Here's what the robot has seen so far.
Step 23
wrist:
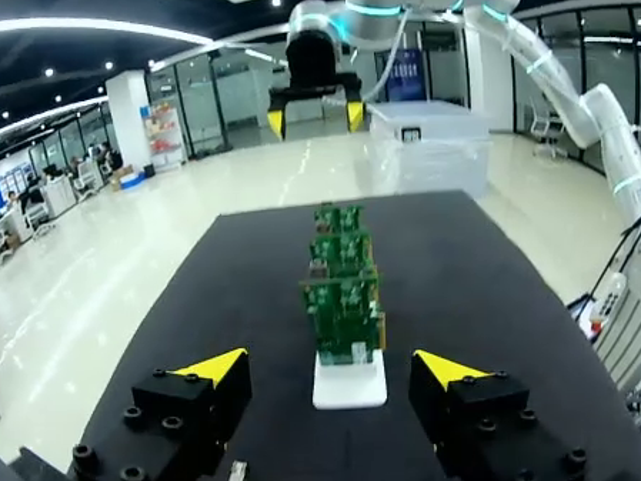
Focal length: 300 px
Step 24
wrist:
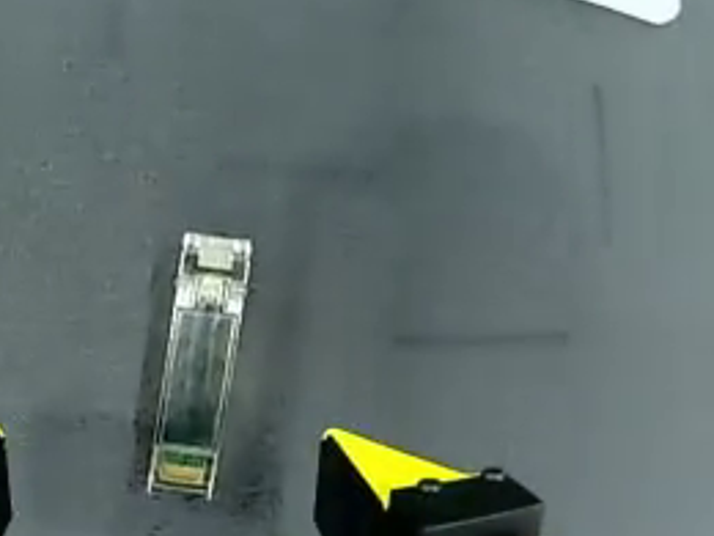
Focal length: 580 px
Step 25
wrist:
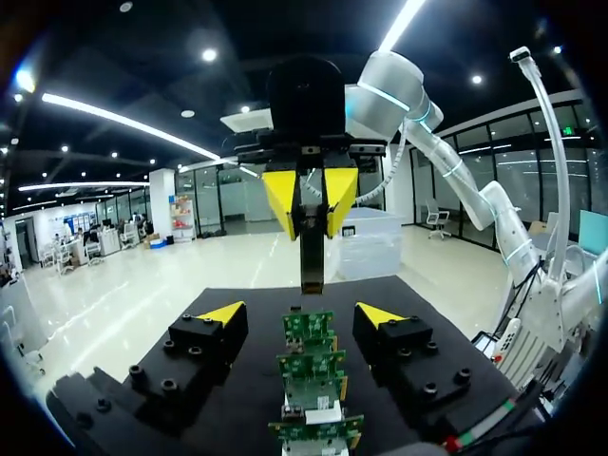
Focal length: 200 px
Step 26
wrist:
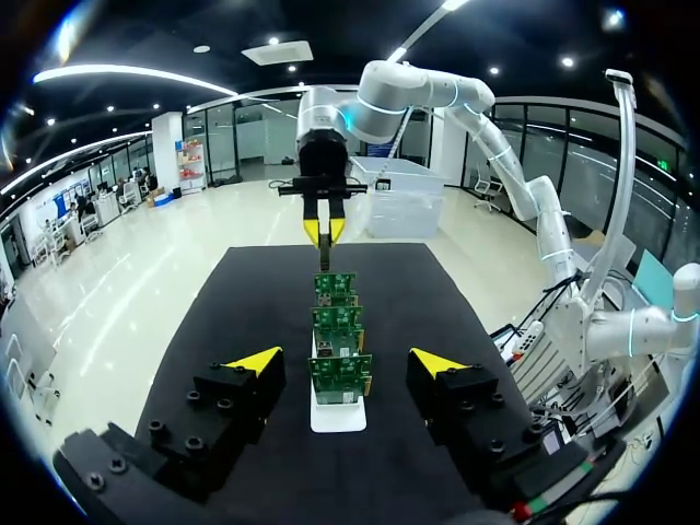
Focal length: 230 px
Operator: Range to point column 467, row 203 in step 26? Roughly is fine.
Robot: ~4.3 m.
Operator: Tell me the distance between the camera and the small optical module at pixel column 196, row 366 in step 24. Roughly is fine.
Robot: ~0.1 m.
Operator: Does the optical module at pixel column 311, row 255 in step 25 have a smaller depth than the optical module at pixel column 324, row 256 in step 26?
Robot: Yes.
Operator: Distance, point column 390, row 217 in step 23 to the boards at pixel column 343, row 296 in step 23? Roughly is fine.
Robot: ~0.5 m.
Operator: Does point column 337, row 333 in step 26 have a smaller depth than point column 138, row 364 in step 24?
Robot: No.
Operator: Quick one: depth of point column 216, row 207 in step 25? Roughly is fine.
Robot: ~5.5 m.
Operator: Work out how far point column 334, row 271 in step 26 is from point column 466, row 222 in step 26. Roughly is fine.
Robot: ~3.4 m.
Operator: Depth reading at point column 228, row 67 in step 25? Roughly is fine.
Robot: ~1.7 m.
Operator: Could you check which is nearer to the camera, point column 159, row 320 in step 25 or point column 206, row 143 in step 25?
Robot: Point column 159, row 320 in step 25.
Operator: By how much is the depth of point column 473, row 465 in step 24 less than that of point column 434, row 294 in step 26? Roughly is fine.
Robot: 0.4 m.
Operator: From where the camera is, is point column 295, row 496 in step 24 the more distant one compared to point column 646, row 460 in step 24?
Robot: No.
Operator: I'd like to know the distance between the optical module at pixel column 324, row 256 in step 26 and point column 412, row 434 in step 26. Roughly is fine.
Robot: ~0.3 m.
